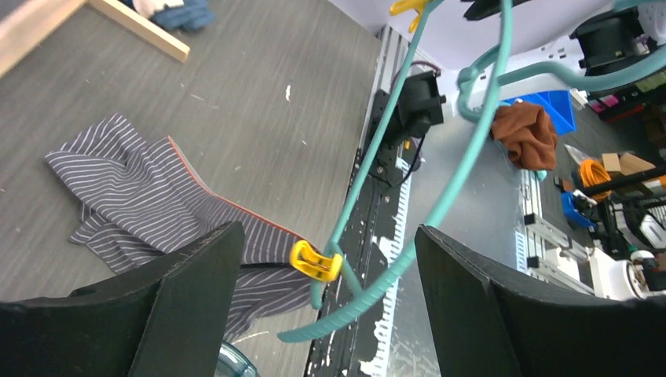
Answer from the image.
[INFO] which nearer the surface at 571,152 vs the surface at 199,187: The surface at 199,187.
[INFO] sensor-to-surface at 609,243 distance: 125.3 inches.
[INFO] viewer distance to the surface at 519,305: 2.7 inches.
